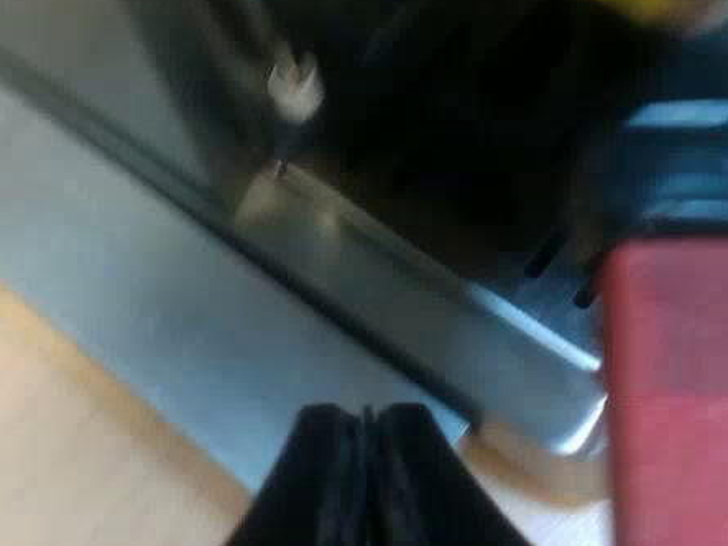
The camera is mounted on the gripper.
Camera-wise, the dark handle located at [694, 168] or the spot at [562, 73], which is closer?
The dark handle located at [694, 168]
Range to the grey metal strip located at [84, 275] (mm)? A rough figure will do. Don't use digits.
Two hundred ninety-one millimetres
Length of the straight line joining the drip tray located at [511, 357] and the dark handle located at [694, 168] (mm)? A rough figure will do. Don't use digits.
One hundred forty-four millimetres
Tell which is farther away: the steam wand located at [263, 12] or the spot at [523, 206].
The spot at [523, 206]
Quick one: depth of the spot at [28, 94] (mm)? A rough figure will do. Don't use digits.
Three hundred sixteen millimetres
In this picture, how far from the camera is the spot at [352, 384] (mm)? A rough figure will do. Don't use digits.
Two hundred seventy-five millimetres
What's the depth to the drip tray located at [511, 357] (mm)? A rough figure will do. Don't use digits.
Two hundred seventy-two millimetres
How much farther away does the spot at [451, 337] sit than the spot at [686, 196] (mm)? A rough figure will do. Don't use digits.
One hundred forty-four millimetres
